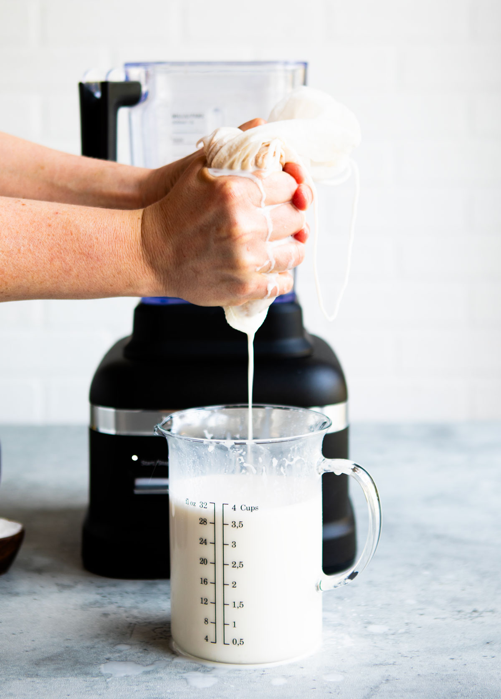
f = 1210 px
The glass measuring pitcher seen at (x=252, y=531) width?
A. 3 cm
B. 5 cm
C. 14 cm
D. 8 cm
C
I'd like the distance from the camera to the blender.
A. 71 cm
B. 101 cm
B
How far from the camera would you say the glass measuring pitcher seen at (x=252, y=531) is?
A. 81 cm
B. 779 cm
C. 366 cm
D. 172 cm
A
